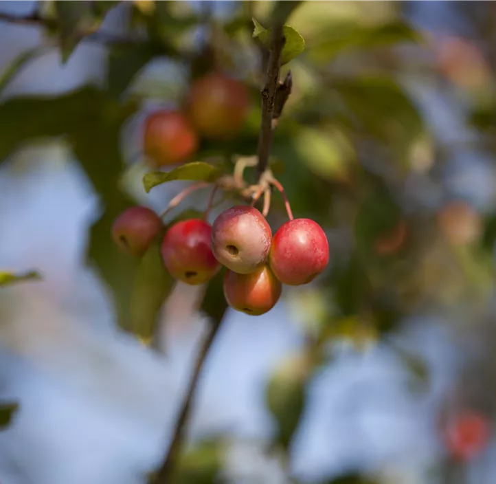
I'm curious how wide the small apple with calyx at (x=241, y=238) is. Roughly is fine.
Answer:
2 centimeters.
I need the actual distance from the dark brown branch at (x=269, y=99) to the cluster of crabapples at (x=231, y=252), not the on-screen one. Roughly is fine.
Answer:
5 centimeters.
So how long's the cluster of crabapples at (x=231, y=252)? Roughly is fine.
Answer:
7 centimeters.
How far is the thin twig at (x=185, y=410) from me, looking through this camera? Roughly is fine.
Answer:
36 centimeters.
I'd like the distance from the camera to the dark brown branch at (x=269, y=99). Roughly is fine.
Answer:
28 centimeters.
